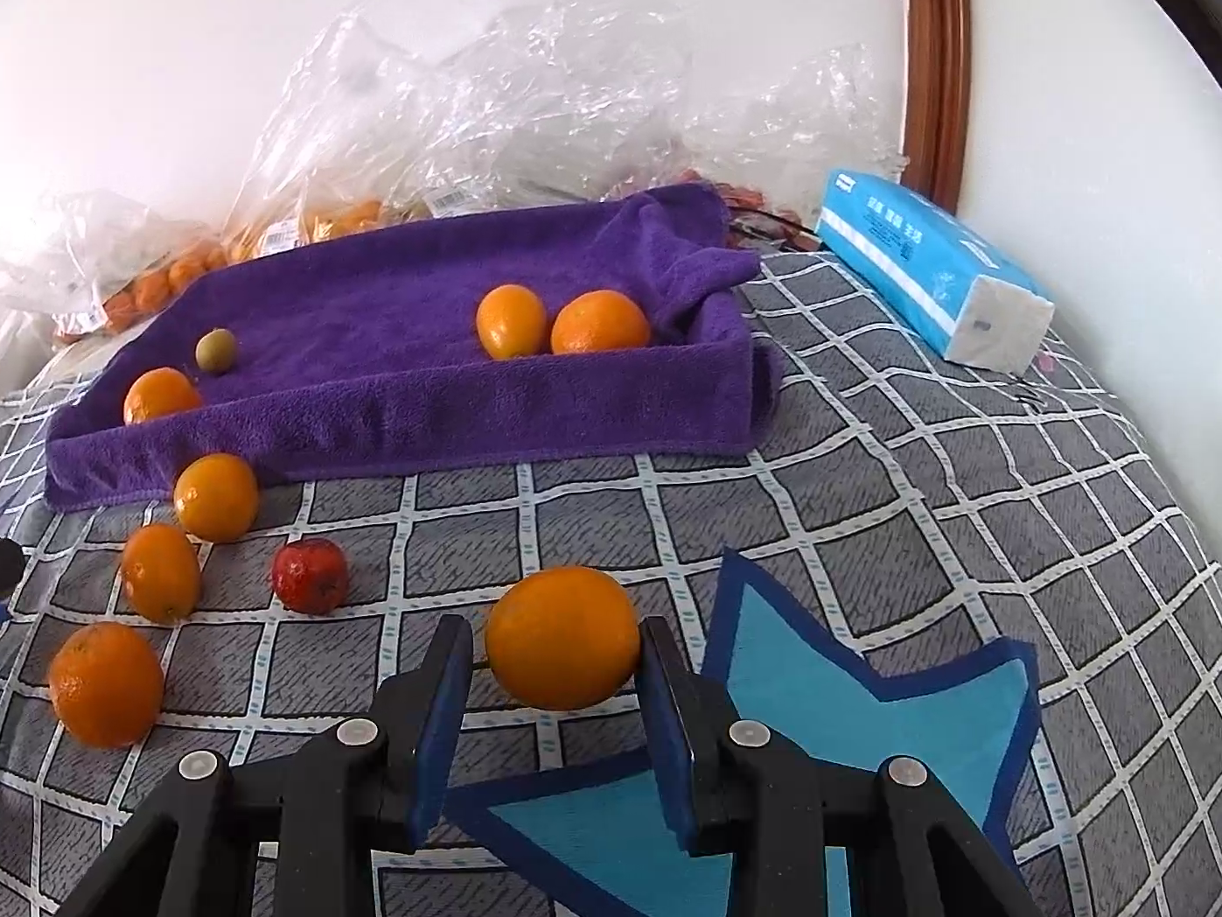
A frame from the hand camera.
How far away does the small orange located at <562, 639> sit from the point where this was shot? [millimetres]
approximately 97 millimetres
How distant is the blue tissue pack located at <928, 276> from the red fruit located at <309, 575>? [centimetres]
approximately 31 centimetres
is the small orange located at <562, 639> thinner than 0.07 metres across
yes
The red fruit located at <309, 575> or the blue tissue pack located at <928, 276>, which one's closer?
the red fruit
